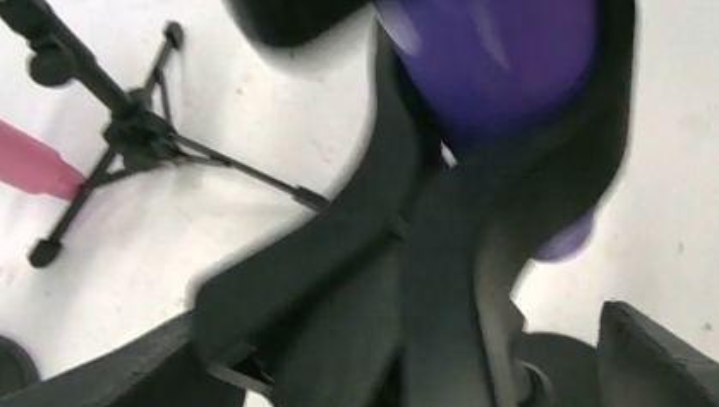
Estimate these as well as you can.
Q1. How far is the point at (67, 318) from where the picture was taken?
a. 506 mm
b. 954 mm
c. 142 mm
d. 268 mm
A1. a. 506 mm

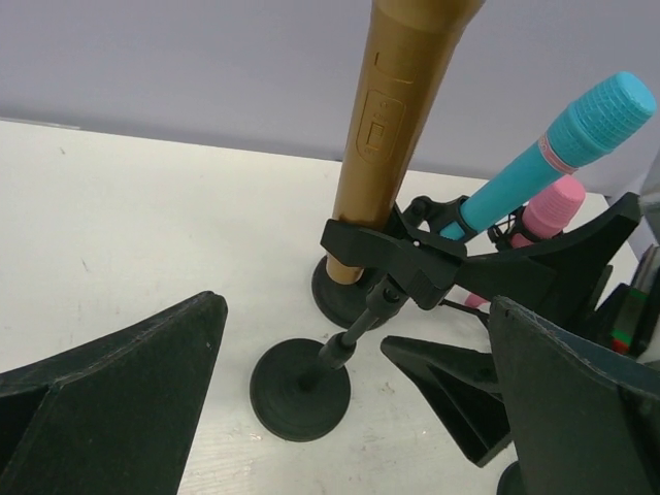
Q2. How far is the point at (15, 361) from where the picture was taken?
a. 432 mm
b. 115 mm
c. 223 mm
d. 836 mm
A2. a. 432 mm

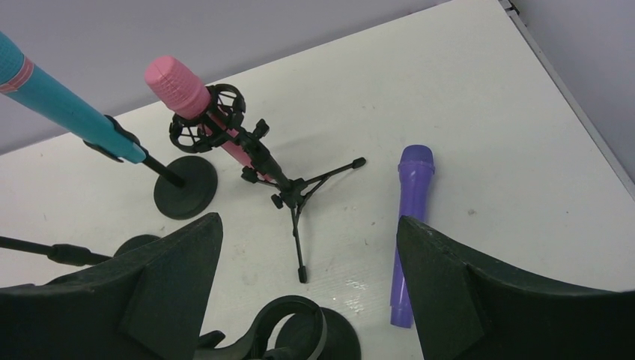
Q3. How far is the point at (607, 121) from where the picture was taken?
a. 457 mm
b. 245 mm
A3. a. 457 mm

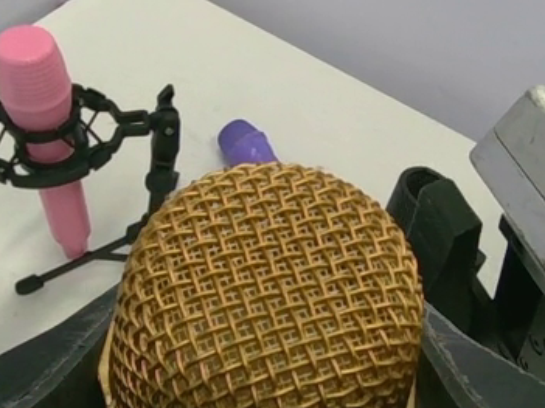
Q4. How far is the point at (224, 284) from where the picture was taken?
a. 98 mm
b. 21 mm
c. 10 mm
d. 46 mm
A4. a. 98 mm

